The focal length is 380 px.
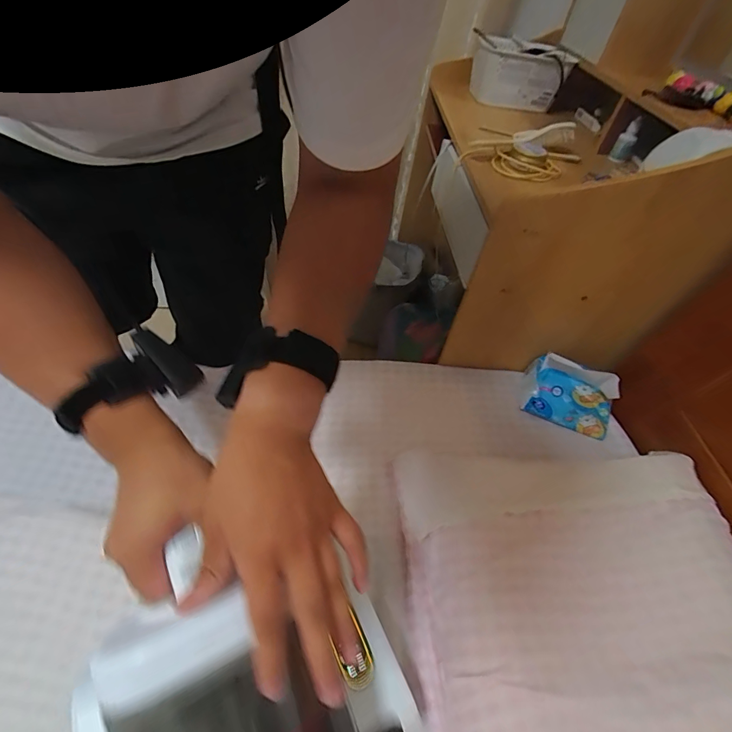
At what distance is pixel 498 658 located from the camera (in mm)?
350

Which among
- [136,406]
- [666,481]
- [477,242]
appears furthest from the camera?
[477,242]

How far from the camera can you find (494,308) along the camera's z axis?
58.5 cm

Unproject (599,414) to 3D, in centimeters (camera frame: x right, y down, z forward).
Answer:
(36.4, 7.6, 59.6)

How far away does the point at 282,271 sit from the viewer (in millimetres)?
320

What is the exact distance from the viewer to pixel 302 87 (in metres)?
0.263

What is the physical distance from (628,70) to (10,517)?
1.216m

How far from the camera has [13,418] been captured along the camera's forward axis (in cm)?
53.4

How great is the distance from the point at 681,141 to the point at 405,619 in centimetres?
69.7

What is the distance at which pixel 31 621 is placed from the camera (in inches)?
16.03

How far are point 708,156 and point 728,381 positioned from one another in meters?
0.288

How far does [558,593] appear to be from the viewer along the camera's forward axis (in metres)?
0.396

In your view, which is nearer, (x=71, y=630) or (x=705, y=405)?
(x=71, y=630)

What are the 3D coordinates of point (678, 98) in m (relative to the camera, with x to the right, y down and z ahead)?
(0.508, -0.435, 0.621)

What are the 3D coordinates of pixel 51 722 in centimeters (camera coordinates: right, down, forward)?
(-29.7, 33.7, 36.2)

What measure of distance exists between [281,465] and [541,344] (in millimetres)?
536

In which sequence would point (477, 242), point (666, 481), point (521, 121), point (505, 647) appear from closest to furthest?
point (505, 647) → point (666, 481) → point (477, 242) → point (521, 121)

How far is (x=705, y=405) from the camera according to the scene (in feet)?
1.829

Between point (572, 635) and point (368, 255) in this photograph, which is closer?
point (368, 255)

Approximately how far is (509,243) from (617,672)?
18.41 inches

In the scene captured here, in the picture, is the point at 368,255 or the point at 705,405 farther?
the point at 705,405

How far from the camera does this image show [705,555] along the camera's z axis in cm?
40.0

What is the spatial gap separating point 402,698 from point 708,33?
3.749 ft
